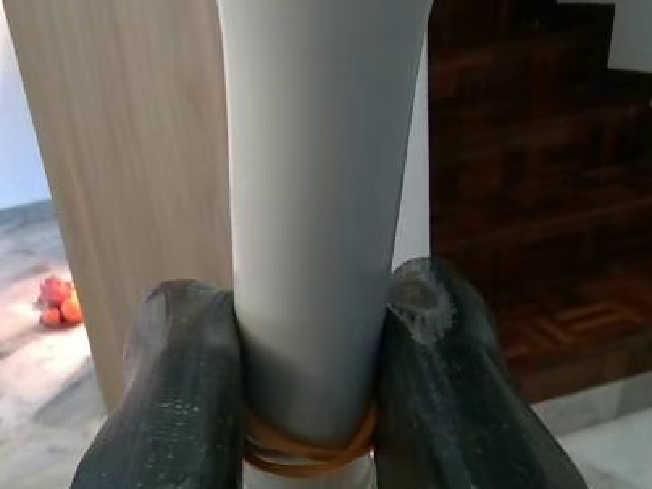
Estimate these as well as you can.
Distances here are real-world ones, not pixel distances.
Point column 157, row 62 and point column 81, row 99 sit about 15.2 cm from each other.
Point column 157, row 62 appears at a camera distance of 117.2 cm.
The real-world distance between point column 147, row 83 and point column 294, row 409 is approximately 118.0 cm.
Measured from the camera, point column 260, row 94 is 6.8 cm away.
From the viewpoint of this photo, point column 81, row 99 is 114.5 cm away.
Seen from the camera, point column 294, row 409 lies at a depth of 8.5 cm.
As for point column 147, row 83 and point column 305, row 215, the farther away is point column 147, row 83.
